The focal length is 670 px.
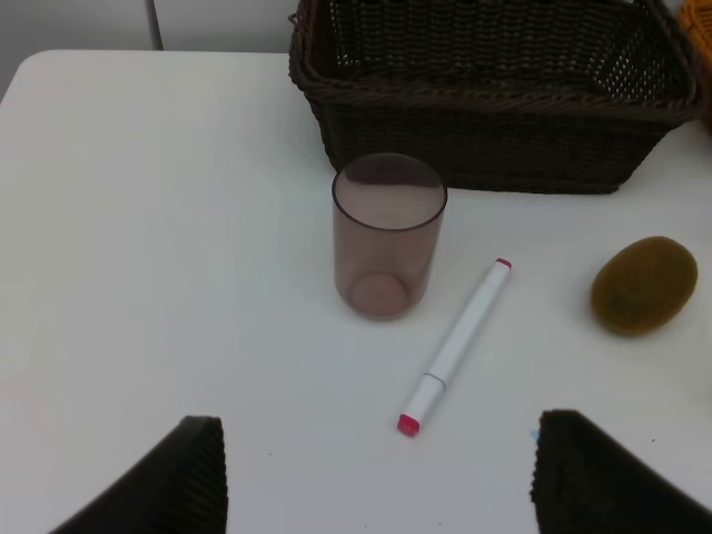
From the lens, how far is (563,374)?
1.498 feet

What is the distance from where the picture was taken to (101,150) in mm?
581

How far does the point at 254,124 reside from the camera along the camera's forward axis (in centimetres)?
61.3

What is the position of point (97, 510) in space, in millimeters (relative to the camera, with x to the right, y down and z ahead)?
(-34, 31, 89)

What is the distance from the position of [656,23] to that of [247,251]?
389 millimetres

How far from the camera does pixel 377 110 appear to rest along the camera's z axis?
19.37 inches

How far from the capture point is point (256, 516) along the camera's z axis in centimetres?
38.7

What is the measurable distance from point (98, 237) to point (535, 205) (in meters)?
0.349

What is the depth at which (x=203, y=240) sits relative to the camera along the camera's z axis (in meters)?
0.518

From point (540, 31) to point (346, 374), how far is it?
39.5 cm

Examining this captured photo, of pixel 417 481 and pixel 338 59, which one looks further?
pixel 338 59

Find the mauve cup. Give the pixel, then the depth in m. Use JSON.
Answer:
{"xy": [388, 234], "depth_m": 0.394}

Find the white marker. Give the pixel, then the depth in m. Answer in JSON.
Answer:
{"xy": [458, 344], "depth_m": 0.453}

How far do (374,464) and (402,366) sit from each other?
0.072 m

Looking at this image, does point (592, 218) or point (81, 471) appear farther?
point (592, 218)

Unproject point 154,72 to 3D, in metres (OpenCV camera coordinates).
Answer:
(-0.201, -0.192, 0.658)

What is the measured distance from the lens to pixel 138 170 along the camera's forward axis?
567 millimetres

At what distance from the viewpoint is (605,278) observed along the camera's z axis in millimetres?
468

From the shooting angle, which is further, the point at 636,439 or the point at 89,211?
the point at 89,211
